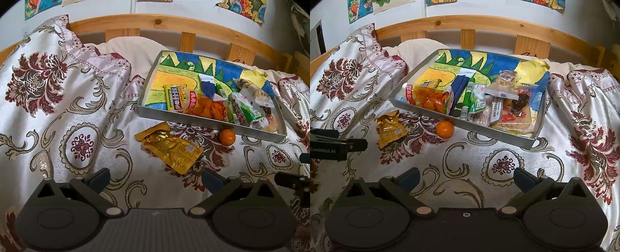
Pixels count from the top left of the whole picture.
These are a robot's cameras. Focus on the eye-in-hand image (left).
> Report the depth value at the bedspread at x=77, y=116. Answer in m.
Approximately 0.208 m.
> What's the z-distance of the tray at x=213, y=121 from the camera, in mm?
Approximately 257 mm.
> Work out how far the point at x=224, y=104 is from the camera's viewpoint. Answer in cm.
Approximately 26.8 cm.
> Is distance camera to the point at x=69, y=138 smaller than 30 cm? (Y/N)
Y.
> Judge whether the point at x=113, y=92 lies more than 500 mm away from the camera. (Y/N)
N.
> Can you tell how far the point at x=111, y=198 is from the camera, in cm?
Approximately 17.4 cm.
